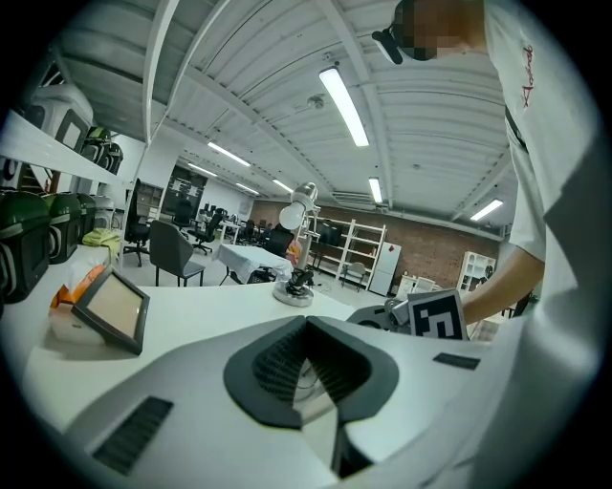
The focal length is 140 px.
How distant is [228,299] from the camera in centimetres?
35.6

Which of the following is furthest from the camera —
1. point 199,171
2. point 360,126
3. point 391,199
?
point 199,171

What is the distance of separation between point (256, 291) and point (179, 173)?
5.921m

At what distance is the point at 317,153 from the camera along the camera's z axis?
9.573 feet

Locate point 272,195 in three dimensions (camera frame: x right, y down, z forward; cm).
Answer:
(-127.3, -186.9, 532.0)

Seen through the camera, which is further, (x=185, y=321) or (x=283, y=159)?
(x=283, y=159)

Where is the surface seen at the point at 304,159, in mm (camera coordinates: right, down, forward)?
(-14, -2074, 3267)

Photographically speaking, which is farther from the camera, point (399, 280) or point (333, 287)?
point (399, 280)

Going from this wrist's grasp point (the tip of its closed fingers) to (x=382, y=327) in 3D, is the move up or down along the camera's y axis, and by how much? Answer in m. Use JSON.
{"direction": "down", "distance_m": 0.065}

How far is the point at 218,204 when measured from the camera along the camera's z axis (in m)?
4.557

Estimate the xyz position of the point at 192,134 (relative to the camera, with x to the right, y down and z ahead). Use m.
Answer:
(-2.724, -2.664, 2.447)

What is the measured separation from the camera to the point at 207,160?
394.4cm

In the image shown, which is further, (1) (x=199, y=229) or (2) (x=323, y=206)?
(2) (x=323, y=206)

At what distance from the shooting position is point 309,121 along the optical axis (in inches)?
79.13

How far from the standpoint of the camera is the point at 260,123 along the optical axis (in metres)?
2.071

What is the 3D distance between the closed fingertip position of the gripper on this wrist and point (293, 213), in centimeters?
22.3

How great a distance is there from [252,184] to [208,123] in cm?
277.9

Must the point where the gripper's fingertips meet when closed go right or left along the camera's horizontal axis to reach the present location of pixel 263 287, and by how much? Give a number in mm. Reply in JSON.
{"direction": "left", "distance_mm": 163}

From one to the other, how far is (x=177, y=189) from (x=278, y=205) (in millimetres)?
3701

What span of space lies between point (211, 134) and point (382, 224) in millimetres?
5419

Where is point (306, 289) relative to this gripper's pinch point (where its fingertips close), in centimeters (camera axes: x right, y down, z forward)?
(-0.3, 11.9, 41.3)

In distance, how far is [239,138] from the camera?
2758mm

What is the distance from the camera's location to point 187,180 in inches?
154.80

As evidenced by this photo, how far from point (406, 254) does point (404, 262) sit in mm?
250

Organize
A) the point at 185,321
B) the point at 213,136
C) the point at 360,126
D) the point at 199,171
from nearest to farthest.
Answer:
the point at 185,321, the point at 360,126, the point at 213,136, the point at 199,171

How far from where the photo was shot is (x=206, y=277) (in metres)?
1.995

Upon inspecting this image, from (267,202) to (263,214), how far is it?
478mm
